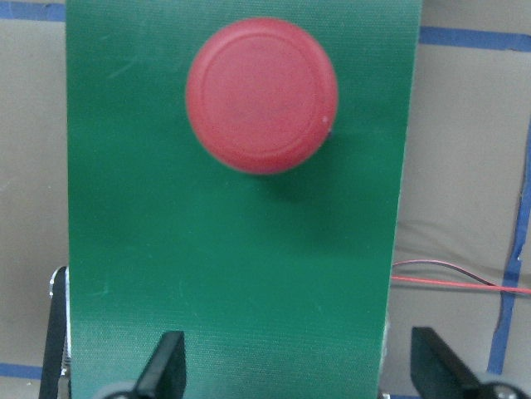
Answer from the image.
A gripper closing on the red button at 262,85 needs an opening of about 5 centimetres.
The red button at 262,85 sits 13 centimetres from the camera.
